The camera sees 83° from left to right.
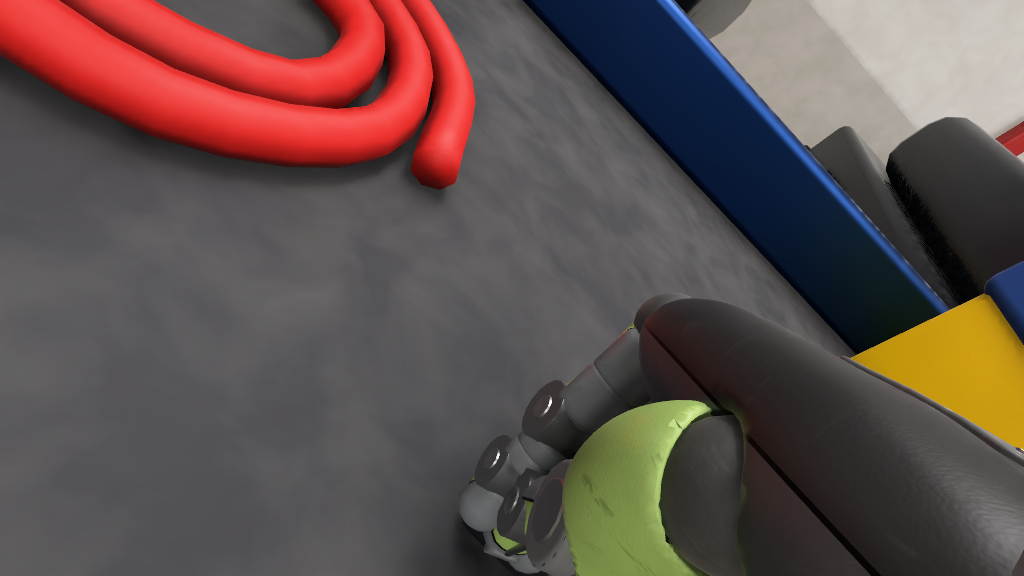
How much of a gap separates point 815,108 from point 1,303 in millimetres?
6496

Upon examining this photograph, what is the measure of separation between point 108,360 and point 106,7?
121mm

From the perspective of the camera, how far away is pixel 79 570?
127mm

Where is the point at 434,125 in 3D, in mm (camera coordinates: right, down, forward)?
(-38, -80, 284)

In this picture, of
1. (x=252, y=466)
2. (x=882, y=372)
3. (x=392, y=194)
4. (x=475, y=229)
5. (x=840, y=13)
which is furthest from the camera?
(x=840, y=13)

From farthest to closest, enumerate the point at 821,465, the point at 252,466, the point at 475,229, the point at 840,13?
the point at 840,13 → the point at 475,229 → the point at 252,466 → the point at 821,465

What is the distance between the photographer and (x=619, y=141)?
50.9 cm

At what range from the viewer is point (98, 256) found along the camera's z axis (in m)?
0.166

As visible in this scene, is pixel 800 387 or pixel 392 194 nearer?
pixel 800 387

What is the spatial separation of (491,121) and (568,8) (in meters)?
0.230

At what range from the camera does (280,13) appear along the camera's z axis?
0.288 m

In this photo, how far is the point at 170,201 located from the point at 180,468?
0.294 ft

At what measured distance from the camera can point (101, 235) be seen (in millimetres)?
170

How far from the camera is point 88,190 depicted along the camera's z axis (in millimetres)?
175

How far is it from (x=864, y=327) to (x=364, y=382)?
57.1cm

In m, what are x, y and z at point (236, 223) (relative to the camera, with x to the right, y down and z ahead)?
(-0.096, -0.023, 0.203)

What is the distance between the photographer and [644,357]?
0.395ft

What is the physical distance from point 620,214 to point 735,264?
0.547ft

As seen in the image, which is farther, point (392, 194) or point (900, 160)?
point (900, 160)

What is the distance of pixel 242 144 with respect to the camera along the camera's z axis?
0.205 m

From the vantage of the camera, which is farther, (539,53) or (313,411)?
(539,53)

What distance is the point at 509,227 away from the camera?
12.44 inches

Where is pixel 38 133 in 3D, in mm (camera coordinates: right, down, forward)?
(-143, -47, 175)
